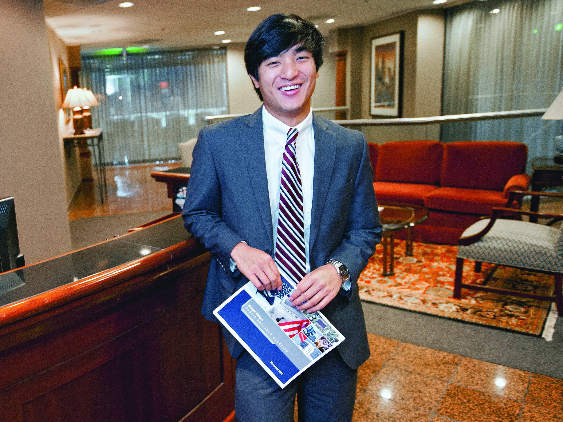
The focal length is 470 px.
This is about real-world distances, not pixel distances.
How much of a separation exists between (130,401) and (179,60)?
1233 centimetres

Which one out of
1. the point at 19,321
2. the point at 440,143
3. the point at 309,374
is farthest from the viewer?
the point at 440,143

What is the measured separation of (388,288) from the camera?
3867 millimetres

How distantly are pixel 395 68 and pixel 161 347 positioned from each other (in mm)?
8167

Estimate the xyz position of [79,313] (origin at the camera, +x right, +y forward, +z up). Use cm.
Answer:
(-57, 128, -29)

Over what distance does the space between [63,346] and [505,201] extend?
446 cm

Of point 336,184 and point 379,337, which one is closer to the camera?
point 336,184

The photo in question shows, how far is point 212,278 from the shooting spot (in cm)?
137

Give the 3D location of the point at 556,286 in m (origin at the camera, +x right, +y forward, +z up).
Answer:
(1.87, 3.27, -0.51)

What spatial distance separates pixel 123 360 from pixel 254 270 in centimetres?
61

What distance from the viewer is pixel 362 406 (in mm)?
2341

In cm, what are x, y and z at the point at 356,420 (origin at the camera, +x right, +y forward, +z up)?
(36, 224, -100)

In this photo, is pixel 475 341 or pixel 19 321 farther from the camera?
pixel 475 341

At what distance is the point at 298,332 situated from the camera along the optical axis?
1224 mm

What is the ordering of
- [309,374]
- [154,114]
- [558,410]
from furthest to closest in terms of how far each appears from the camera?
[154,114], [558,410], [309,374]

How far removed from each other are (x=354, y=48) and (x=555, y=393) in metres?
8.57

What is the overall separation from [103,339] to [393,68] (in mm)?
8426

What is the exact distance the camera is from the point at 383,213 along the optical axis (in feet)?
14.7

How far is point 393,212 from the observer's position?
4523 mm

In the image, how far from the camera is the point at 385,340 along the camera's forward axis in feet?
9.97

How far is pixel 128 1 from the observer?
5.97 meters

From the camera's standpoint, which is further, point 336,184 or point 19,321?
point 336,184

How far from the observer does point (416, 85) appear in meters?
8.28
